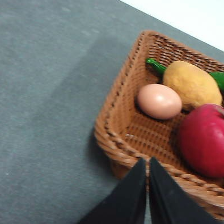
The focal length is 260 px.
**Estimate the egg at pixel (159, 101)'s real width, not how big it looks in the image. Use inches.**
about 2.4 inches

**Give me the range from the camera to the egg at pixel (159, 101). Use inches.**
about 12.2 inches

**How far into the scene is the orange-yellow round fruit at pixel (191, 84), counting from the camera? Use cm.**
about 34.4 centimetres

